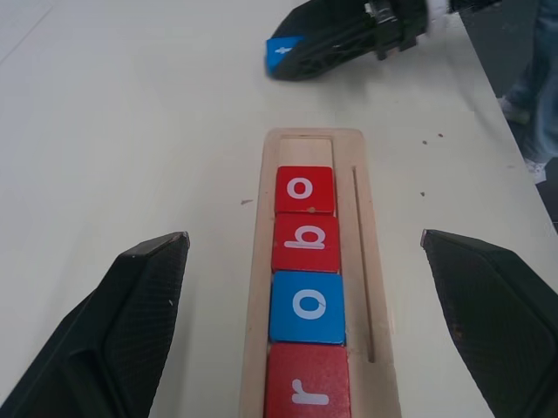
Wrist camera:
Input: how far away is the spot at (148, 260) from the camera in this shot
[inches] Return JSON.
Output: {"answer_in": 3.0}
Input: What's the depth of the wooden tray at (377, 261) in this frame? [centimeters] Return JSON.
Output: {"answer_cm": 14.8}
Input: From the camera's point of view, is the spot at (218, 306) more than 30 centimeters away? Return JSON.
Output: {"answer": false}
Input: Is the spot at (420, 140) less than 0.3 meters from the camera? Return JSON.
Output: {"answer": true}
